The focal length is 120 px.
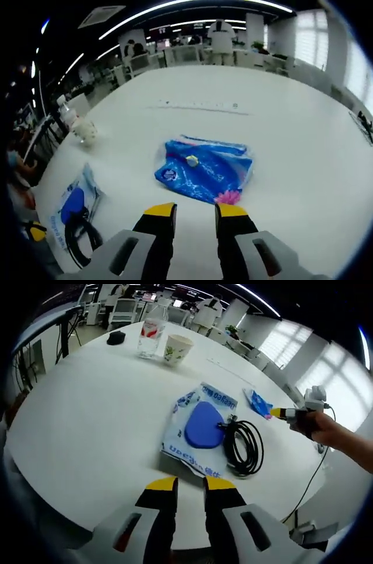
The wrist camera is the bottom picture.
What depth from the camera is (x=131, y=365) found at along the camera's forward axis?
254 millimetres

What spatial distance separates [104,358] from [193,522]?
15.55 inches

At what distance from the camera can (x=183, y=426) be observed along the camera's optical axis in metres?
0.21

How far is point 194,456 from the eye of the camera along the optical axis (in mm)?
179

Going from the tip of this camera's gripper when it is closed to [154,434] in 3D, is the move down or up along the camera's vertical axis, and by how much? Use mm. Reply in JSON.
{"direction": "up", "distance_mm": 34}

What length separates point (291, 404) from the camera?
939 millimetres

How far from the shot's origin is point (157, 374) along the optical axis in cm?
27.2

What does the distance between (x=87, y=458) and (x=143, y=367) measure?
23.7cm

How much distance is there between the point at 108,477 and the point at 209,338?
334.4 centimetres

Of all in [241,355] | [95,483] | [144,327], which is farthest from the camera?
[241,355]

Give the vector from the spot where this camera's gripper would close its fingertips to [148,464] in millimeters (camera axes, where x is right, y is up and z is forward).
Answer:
(-55, -5, 29)

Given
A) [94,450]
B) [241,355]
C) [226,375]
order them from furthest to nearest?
[241,355]
[226,375]
[94,450]

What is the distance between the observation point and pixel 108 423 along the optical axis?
15.7 cm

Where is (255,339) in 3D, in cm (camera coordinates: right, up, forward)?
(274.9, 355.2, 377.1)

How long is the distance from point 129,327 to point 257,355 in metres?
3.23

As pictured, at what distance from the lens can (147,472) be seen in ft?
0.48

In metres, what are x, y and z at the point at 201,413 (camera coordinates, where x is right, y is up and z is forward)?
(0.021, 0.019, 0.240)

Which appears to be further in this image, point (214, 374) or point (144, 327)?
point (214, 374)

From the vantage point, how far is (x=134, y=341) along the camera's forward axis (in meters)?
0.34

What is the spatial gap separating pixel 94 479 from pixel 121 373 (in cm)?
22.0

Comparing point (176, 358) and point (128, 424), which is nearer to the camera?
point (128, 424)

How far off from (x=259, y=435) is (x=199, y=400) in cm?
16.0

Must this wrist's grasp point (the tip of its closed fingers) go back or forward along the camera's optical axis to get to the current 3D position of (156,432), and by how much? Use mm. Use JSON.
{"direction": "forward", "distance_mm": 62}

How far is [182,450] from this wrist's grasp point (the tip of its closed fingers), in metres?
0.05

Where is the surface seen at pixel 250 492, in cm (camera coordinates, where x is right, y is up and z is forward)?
(11.5, -13.4, 19.0)

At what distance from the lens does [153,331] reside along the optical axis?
230 mm
